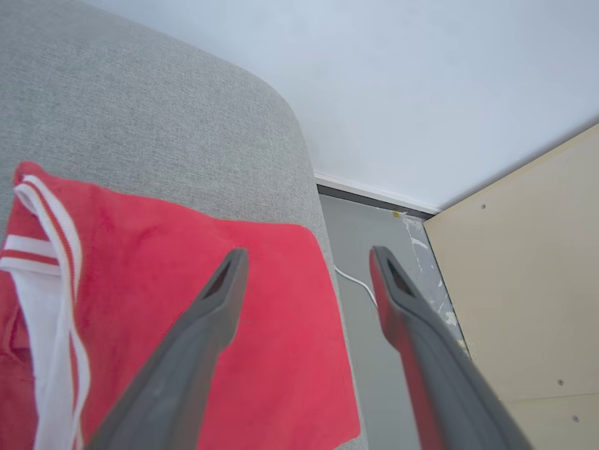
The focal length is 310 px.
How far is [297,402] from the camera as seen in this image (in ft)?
0.575

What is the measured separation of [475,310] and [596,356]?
281 mm

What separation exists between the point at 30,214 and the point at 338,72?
47.7 cm

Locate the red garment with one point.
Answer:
(169, 300)

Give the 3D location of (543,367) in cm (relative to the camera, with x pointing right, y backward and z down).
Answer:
(57.2, -64.2, 33.1)

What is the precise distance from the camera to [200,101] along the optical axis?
28.7cm

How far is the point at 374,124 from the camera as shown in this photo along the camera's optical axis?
0.611 metres

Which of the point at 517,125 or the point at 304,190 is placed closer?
the point at 304,190

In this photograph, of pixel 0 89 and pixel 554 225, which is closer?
pixel 0 89

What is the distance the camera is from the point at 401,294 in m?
0.083

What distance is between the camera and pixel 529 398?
0.651m

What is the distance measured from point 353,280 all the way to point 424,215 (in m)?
0.423

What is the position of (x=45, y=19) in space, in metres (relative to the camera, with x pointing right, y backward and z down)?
(-0.189, -0.240, -0.153)

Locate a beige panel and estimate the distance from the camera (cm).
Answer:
(574, 280), 61.8 cm

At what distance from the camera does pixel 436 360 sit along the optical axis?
63 millimetres

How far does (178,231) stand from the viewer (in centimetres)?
18.8

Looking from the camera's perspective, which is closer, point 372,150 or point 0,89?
point 0,89

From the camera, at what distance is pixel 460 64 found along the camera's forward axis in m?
0.505

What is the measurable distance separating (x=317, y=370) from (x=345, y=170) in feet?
1.947
